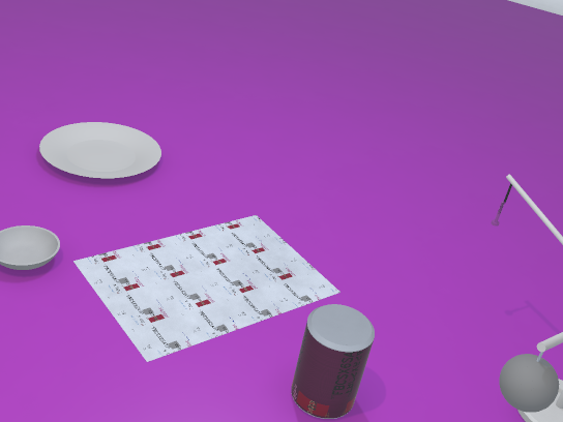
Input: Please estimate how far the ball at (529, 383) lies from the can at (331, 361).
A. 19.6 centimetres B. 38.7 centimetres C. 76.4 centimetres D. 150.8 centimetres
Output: A. 19.6 centimetres
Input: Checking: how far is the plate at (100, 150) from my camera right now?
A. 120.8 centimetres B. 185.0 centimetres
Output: A. 120.8 centimetres
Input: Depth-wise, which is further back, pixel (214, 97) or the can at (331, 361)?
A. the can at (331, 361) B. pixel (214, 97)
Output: B. pixel (214, 97)
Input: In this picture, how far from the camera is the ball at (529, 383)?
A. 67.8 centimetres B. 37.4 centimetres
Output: A. 67.8 centimetres
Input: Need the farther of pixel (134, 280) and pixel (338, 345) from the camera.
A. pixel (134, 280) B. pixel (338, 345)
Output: A. pixel (134, 280)
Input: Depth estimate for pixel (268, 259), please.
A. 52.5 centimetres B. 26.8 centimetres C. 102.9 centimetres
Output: C. 102.9 centimetres
